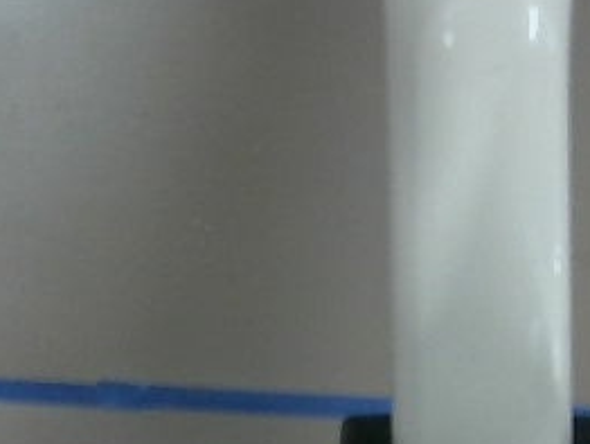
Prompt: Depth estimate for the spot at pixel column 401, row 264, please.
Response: 14.1 centimeters.

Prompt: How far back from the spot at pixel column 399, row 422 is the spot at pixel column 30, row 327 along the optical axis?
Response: 20.9 centimeters.

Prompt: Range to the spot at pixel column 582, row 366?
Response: 34.8 centimeters.

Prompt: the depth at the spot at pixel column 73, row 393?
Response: 36.1 centimeters.

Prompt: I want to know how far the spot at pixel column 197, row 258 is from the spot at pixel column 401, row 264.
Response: 20.0 centimeters.

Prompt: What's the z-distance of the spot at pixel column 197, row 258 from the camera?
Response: 33.6 centimeters.

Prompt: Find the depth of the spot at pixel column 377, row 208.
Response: 32.6 centimeters.

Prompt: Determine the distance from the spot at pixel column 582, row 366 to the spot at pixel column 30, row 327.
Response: 18.2 centimeters.

